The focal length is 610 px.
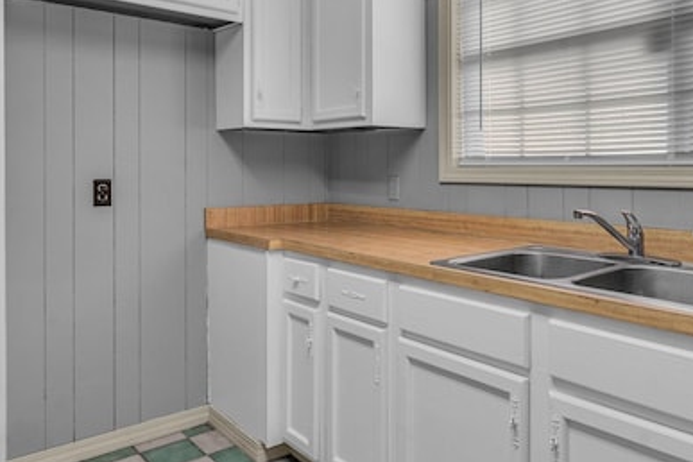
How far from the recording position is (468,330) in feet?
5.47

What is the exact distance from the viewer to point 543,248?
2.11 metres

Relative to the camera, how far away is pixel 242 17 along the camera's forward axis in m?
2.76

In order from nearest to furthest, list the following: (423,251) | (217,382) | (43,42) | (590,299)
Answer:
(590,299) → (423,251) → (43,42) → (217,382)

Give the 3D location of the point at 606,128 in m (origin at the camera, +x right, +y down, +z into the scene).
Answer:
(0.93, -0.37, 2.07)

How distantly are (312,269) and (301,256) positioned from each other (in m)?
0.11

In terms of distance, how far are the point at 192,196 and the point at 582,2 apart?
6.26 feet

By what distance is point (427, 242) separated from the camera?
7.62 ft

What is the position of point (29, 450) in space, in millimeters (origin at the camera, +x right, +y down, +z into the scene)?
(-1252, 866, 2609)

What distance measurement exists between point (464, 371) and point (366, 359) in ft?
1.54

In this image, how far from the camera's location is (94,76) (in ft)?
8.62

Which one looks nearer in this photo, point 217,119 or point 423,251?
point 423,251

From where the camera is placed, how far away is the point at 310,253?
232 cm

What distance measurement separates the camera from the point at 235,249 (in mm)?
2734

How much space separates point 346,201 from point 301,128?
0.49m

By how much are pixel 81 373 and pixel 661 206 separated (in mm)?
2384

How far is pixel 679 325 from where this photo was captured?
45.9 inches

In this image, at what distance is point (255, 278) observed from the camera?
2579 mm

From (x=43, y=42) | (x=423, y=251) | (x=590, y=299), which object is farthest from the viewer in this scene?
(x=43, y=42)

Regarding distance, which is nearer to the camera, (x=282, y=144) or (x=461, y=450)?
(x=461, y=450)

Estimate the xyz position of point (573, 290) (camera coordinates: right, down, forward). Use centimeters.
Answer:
(54, 14, 140)

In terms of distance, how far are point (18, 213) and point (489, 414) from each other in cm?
198
